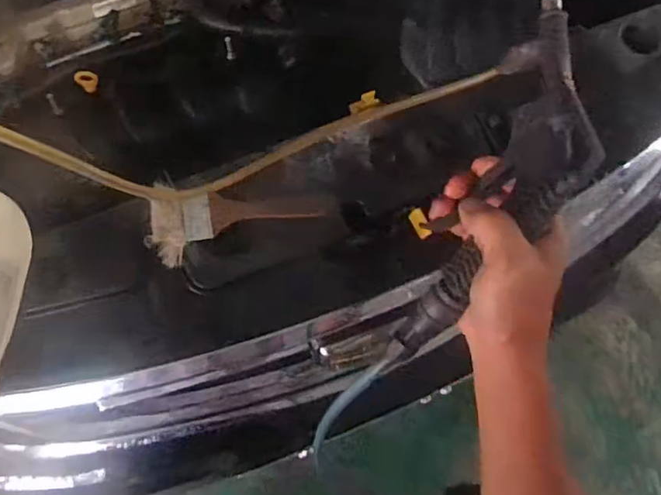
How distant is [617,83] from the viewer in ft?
2.254

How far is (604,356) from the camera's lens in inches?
61.82

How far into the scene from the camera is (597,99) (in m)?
0.706

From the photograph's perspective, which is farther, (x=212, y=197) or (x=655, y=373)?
(x=655, y=373)

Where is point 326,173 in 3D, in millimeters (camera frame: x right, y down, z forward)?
(-9, -75, 568)

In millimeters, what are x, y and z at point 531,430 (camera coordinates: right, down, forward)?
(124, 116, 395)

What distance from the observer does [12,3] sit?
0.801 metres

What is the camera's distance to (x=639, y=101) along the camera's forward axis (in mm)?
689

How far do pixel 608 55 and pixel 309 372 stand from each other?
0.495m

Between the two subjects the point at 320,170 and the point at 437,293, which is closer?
the point at 437,293

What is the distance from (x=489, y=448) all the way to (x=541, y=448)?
0.120 feet

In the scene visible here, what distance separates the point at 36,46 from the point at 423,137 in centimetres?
59.1

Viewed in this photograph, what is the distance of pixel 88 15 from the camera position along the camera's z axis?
81.7cm

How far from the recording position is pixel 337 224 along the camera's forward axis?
0.574 m

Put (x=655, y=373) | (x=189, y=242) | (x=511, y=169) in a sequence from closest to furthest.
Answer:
(x=511, y=169) → (x=189, y=242) → (x=655, y=373)

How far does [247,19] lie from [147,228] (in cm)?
47.9

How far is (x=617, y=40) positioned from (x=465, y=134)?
0.776 ft

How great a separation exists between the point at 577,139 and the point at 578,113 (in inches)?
0.70

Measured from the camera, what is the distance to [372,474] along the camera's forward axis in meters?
1.388

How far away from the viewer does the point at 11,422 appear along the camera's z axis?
546mm

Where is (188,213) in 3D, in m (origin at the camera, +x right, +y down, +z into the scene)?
(-0.139, -0.034, 0.524)

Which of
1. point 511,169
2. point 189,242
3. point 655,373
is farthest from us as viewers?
point 655,373

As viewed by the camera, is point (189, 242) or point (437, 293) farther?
point (189, 242)
